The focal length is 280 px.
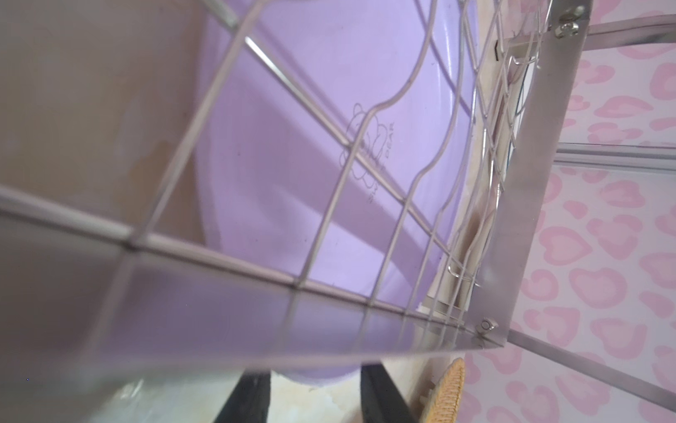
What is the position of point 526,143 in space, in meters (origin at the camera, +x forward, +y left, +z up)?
(0.258, -0.163, 0.056)

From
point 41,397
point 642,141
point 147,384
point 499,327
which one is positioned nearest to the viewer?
point 41,397

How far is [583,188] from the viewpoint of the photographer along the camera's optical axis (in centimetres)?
58.9

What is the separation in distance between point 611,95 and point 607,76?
0.144 ft

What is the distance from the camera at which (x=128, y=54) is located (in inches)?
2.33

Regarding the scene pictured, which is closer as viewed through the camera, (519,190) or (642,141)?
(519,190)

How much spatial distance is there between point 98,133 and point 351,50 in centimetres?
8.0

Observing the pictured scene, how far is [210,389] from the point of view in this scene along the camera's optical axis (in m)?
0.10

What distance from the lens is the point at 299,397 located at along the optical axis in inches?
5.97

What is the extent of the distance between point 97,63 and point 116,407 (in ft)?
0.28

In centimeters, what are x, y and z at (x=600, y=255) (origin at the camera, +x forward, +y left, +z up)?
(54.6, -46.8, -7.4)

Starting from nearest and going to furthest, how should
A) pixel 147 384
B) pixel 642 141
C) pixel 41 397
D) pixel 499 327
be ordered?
1. pixel 41 397
2. pixel 147 384
3. pixel 499 327
4. pixel 642 141

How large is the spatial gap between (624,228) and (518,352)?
0.909 ft

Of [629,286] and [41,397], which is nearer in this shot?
[41,397]

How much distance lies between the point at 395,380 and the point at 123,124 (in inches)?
11.27

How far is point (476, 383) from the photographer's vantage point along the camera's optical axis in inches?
22.16

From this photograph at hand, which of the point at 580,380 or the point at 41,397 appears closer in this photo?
the point at 41,397

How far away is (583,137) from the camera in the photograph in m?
0.58

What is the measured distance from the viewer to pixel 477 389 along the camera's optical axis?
55.9 cm

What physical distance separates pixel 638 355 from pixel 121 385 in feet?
2.27

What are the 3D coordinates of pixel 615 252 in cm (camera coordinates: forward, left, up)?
(53.7, -48.5, -6.7)

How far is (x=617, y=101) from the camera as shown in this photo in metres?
0.48

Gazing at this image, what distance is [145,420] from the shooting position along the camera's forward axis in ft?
0.28
